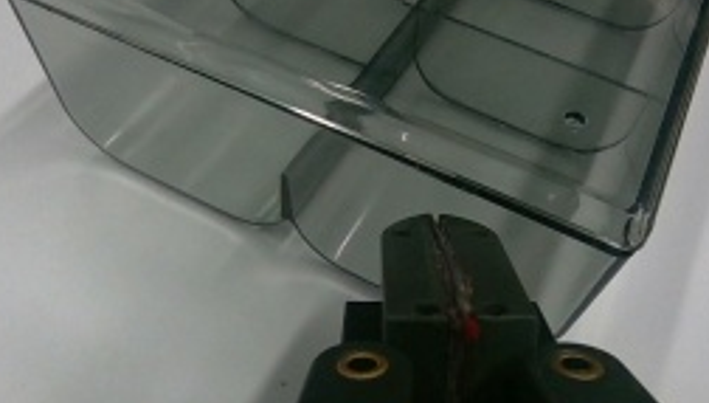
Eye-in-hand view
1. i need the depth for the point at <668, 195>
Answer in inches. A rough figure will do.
approximately 6 in
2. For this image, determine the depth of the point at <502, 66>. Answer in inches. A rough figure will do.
approximately 7 in
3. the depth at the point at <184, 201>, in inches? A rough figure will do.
approximately 6 in
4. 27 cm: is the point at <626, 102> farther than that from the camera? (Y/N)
N
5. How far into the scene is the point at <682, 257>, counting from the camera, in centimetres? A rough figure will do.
approximately 14 cm
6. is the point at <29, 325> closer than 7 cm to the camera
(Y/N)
N
